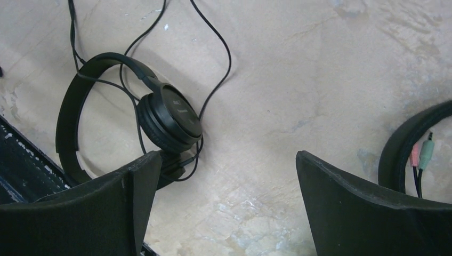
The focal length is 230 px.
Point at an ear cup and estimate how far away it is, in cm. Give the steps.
Location: (163, 141)
Edges: (137, 110), (181, 152)
Size in pixels = sqrt((181 - 137)**2 + (152 - 110)**2) = 61 px
True size ~ 5.6 cm
Distance from the camera = focal length * true size / size in pixels = 230 * 5.6 / 61 = 21.1 cm
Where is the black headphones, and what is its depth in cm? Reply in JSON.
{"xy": [168, 120], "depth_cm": 20.7}
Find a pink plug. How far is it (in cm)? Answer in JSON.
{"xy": [414, 152], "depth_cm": 21.4}
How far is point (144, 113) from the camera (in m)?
0.210
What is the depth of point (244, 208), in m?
0.267
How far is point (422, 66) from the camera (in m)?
0.225
